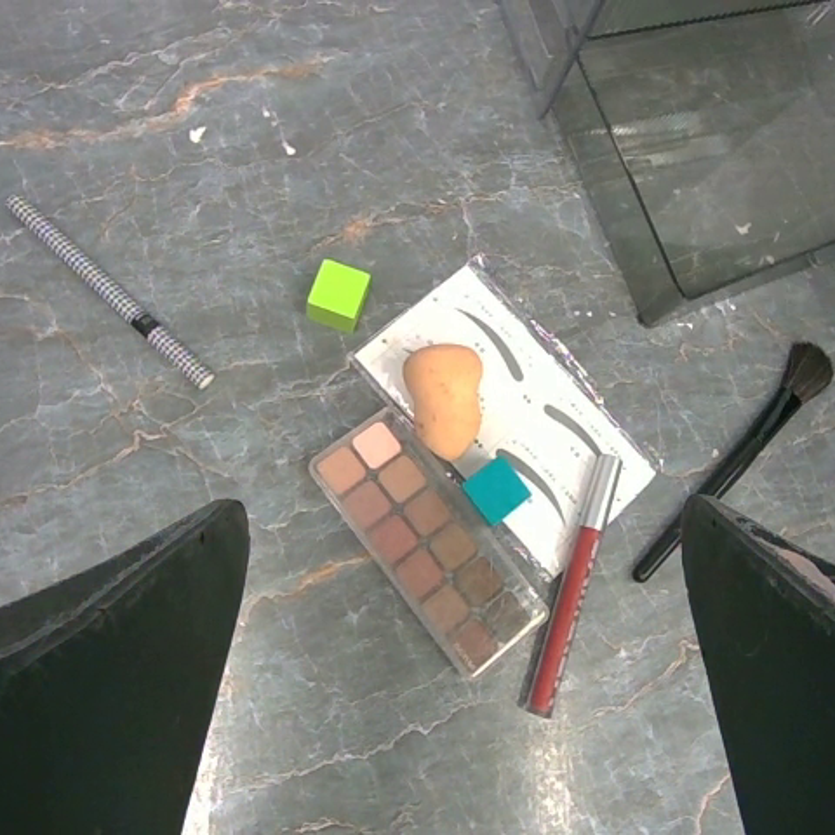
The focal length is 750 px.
1. To line the red tube up vertically with the green cube at column 336, row 293 in the picture, must the red tube slide to the right?
no
2. To set a sponge in the opposite half of the image from the red tube, should the robot put it in the right or left half?
left
